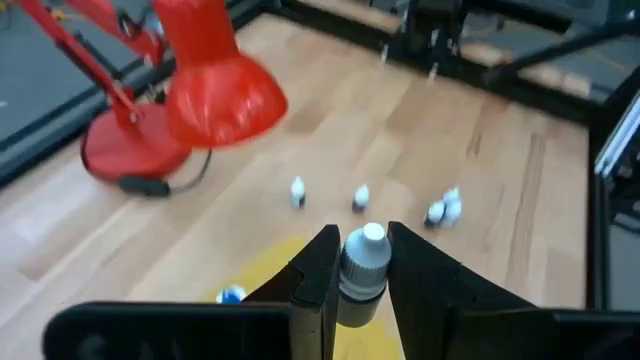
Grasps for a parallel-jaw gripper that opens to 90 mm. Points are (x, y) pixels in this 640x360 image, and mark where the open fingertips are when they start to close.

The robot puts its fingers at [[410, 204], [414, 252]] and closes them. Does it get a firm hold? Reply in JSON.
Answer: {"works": false, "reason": "misses"}

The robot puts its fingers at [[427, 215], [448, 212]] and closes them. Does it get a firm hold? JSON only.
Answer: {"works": false, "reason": "too_narrow"}

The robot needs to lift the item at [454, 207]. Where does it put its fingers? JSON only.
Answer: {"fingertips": [[425, 205], [460, 227]]}

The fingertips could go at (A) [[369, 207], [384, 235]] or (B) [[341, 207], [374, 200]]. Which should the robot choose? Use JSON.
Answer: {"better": "B", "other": "finger_hits_object"}

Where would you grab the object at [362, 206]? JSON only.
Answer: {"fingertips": [[345, 201], [372, 210]]}

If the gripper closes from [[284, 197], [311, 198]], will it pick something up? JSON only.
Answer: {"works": true}

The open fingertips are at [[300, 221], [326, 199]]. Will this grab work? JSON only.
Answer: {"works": false, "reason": "misses"}

